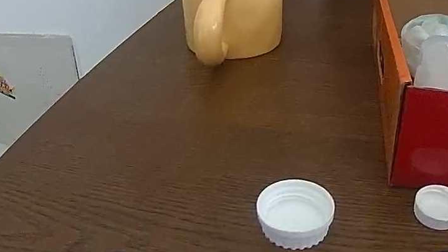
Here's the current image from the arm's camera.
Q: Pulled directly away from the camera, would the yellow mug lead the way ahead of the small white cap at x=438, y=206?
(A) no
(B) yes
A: B
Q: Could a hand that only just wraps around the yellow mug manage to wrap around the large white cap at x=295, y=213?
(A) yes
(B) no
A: A
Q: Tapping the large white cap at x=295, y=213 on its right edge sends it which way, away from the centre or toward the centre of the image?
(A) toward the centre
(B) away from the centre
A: A
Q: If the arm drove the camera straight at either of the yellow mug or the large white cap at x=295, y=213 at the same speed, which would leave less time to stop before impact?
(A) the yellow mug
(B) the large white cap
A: B
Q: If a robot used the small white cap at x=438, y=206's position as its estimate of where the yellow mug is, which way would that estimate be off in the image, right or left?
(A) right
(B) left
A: A
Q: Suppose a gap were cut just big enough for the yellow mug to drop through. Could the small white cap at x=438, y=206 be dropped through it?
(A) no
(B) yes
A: B
